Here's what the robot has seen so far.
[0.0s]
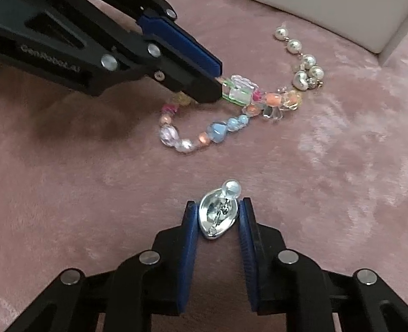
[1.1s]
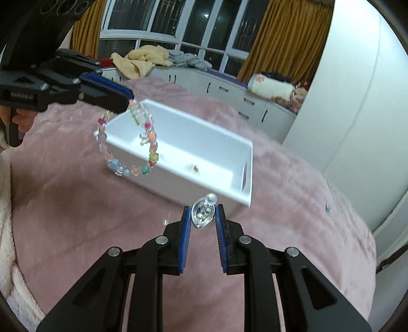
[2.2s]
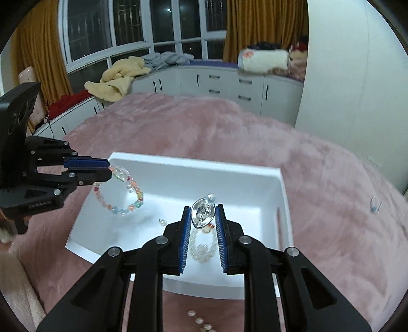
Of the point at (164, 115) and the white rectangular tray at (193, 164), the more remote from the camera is the point at (164, 115).
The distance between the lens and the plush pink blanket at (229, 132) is 45 cm.
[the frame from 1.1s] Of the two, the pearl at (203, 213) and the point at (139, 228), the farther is the point at (139, 228).
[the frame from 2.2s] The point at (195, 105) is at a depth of 50 cm.
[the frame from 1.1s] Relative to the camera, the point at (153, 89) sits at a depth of 77 cm.
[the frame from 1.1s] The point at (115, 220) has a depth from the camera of 24 cm.
